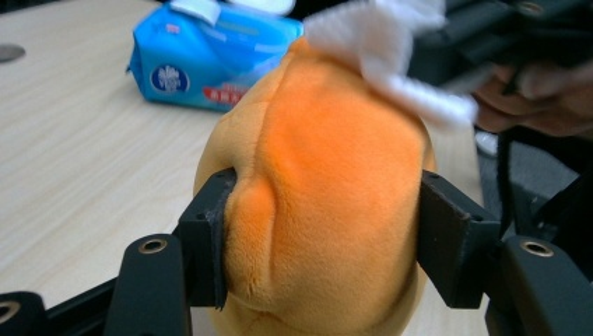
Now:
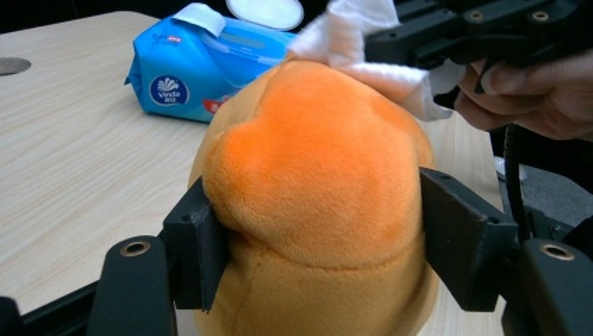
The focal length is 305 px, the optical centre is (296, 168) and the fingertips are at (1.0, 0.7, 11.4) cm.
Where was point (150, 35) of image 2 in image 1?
[149, 25]
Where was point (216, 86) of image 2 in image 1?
[214, 74]
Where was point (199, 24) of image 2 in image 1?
[196, 12]
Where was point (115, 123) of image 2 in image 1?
[118, 111]
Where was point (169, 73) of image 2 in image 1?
[170, 62]
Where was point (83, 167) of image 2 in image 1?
[93, 155]
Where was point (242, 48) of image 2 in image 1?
[239, 35]
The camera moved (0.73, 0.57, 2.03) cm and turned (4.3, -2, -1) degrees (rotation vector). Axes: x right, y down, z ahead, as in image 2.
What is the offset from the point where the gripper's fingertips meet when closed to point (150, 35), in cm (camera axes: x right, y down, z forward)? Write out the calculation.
Same point in image 1: (149, 25)
Lens distortion: small
Corrected for the turn = (149, 25) rotated by (-4.3, 2, 1) degrees = (168, 52)
Disparity in x = 168 - 150 = 18 px
Pixels from centre = 168 - 296 = -128 px
Depth = (focal length * move right - pixels from centre * move ahead) / disparity = (305 * 0.73 - (-128) * 2.03) / 18 = (222.65 - (-259.84)) / 18 = 482.49 / 18 = 26.8 cm
Right of the camera ~ -13.0 cm
Down from the camera ~ -11.8 cm
Offset = (right, down, depth) - fingertips = (-13.0, -11.8, 26.8) - (1.0, 0.7, 11.4) = (-14.0, -12.5, 15.4) cm
Between the fingers? no
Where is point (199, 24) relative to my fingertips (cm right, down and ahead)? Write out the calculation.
Same point in image 1: (196, 12)
Lens distortion: small
Corrected for the turn = (196, 12) rotated by (-4.3, 2, 1) degrees = (213, 40)
Disparity in y = 40 - 24 = 16 px
Pixels from centre = 40 - 168 = -128 px
Depth = (focal length * move down - pixels from centre * move ahead) / disparity = (305 * 0.57 - (-128) * 2.03) / 16 = (173.85 - (-259.84)) / 16 = 433.69 / 16 = 27.1 cm
Right of the camera = (x - centre x) * depth / focal length = (199 - 296) * 27.1 / 305 = -8.6 cm
Down from the camera = (y - centre y) * depth / focal length = (24 - 168) * 27.1 / 305 = -12.8 cm
Offset = (right, down, depth) - fingertips = (-8.6, -12.8, 27.1) - (1.0, 0.7, 11.4) = (-9.6, -13.5, 15.7) cm
Between the fingers? no
